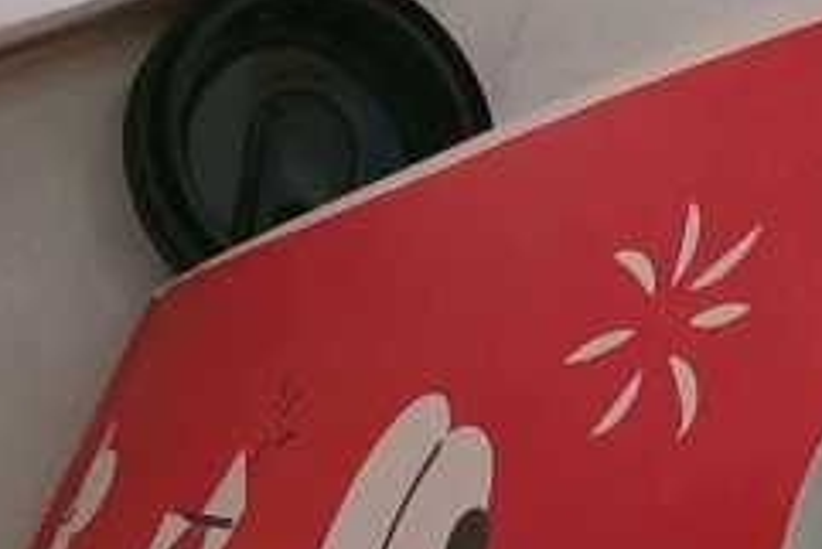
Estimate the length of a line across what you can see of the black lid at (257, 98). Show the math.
Real span ≈ 8.6 cm
Opposite edges: (124, 160), (431, 18)
Span in pixels = sqrt((431 - 124)^2 + (160 - 18)^2) = 338 px
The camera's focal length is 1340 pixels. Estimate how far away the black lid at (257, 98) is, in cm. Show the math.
Depth = focal length * real span / span in pixels = 1340 * 8.6 / 338 = 34.1 cm
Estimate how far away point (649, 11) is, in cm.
40.5
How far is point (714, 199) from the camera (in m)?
0.113
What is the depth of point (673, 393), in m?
0.101
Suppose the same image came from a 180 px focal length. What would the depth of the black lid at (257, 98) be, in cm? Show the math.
Depth = focal length * real span / span in pixels = 180 * 8.6 / 338 = 4.6 cm
